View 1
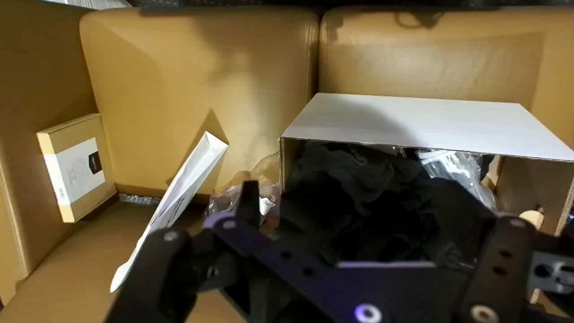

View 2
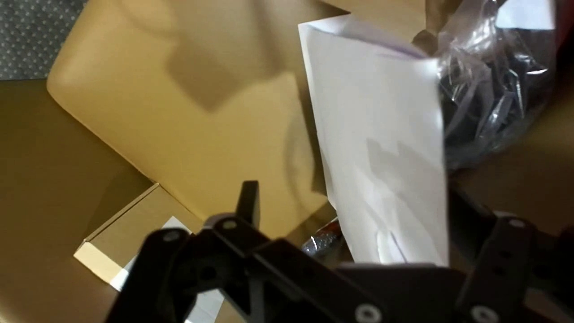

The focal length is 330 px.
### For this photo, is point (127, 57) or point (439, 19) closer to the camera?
point (439, 19)

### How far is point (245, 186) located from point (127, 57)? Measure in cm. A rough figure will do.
39 cm

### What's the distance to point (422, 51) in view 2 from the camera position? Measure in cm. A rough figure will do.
37 cm

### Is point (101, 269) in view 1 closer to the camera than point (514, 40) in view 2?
no

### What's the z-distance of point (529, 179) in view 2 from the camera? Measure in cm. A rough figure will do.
29 cm

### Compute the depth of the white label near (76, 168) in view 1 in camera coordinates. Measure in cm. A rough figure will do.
79 cm

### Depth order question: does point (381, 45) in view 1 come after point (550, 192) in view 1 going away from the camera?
yes

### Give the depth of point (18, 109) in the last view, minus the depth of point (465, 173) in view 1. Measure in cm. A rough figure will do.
-14 cm

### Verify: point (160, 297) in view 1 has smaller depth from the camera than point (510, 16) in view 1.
yes

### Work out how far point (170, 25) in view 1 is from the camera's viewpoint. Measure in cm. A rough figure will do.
74 cm

